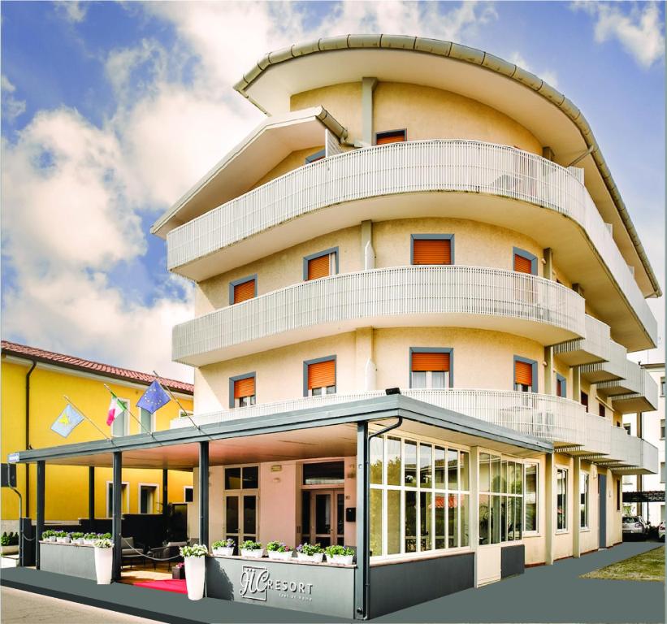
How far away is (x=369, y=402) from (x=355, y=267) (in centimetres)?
976

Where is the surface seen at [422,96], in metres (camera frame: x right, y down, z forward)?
(2.62, -6.39, 22.64)

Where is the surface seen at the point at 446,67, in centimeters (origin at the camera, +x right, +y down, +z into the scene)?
(319, -692, 2159)

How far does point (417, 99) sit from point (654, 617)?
1529 cm

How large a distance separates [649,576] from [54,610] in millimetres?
13954

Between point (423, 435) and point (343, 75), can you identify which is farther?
point (343, 75)

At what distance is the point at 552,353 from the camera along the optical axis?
76.8ft

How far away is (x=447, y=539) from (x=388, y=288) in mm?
6850

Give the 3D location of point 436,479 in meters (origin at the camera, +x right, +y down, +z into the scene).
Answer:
(2.13, 3.46, 15.79)

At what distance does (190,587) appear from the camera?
14570mm

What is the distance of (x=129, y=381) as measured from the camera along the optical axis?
32.9 m

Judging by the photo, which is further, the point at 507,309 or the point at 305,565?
the point at 507,309

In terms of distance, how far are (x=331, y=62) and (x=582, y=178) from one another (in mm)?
8244

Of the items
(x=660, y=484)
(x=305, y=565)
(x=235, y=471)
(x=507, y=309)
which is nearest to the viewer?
(x=305, y=565)

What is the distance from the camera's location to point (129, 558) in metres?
22.7

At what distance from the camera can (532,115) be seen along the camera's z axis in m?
23.3

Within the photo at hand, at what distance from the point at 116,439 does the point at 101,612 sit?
4858mm

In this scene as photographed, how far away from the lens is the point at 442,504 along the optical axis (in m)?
16.0

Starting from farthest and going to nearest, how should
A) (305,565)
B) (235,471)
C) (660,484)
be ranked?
(660,484), (235,471), (305,565)

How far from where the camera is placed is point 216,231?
81.1 ft

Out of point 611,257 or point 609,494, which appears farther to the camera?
point 609,494

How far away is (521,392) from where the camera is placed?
2052 centimetres

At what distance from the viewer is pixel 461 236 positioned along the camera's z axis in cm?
2150
